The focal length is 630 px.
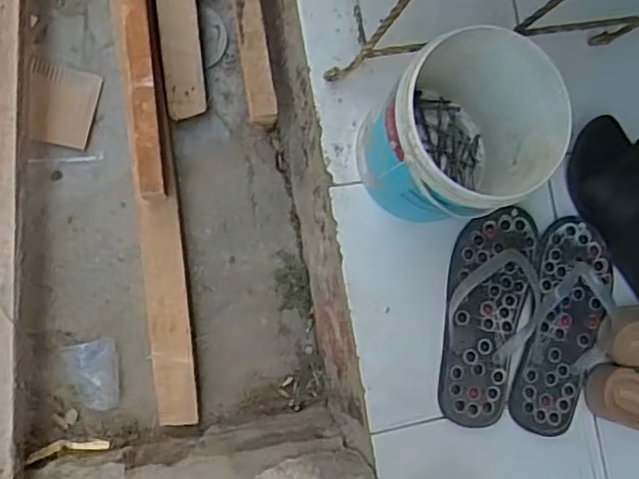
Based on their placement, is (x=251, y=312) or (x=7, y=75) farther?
(x=251, y=312)

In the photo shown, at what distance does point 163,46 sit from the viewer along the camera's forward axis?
0.921m

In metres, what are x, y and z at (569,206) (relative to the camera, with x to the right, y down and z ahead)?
(0.346, -0.046, 0.878)

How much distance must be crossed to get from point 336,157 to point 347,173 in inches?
0.97

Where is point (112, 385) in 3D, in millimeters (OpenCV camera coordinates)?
(-296, 210, 908)

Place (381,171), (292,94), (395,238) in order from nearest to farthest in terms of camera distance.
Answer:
(381,171) < (395,238) < (292,94)

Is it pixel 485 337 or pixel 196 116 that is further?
pixel 196 116

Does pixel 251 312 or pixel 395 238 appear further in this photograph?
pixel 251 312

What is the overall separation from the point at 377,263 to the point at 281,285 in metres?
0.217

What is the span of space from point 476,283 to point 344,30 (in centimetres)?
36.9

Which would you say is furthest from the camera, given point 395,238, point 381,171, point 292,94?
point 292,94

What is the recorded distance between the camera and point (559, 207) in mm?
874

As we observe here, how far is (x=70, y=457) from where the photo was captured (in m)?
0.880

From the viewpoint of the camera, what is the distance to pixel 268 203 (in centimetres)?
98.0

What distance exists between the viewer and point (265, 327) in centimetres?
95.9

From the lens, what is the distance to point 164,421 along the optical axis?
88.4 centimetres

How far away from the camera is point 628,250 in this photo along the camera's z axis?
2.950 feet

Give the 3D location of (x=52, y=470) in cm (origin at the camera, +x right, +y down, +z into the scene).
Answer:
(-35.8, 31.0, 85.1)

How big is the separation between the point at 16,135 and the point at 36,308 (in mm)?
250

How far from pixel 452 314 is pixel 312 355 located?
24.8 cm

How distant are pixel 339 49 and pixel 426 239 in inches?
10.64

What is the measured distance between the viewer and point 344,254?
0.792 metres

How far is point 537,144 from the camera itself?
0.713 m
